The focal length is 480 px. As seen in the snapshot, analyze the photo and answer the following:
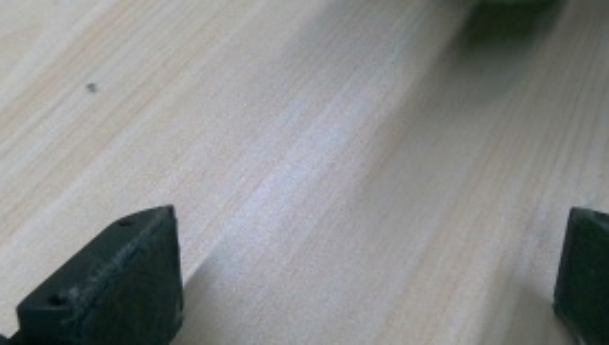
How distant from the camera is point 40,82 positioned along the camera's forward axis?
0.138 m

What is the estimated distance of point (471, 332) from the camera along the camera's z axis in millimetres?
97

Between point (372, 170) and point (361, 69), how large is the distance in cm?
3.4

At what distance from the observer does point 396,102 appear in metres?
0.130

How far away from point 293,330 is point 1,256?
0.228 ft

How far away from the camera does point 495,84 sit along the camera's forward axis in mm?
132

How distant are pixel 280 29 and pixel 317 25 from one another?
0.011 metres

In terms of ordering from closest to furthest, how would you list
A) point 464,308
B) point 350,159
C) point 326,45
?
point 464,308, point 350,159, point 326,45

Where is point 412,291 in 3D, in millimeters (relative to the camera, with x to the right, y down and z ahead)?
(24, 26, 103)

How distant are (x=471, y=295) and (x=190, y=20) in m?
0.112

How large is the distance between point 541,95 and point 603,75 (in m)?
0.021

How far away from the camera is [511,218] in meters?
0.111

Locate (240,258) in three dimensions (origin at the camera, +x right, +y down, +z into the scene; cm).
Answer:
(-1.4, 2.0, 10.8)

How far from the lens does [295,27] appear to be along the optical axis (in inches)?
5.76

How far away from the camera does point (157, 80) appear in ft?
0.450

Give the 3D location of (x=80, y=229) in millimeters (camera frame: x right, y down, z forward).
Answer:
(-53, 14, 114)

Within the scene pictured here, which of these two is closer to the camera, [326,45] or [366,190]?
[366,190]

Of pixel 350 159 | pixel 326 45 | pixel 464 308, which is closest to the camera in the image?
pixel 464 308

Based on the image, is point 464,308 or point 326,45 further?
point 326,45

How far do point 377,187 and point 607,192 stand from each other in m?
0.057

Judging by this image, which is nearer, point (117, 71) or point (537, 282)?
point (537, 282)

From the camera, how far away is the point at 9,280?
0.354 feet

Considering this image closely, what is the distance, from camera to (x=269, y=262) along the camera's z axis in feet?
0.353
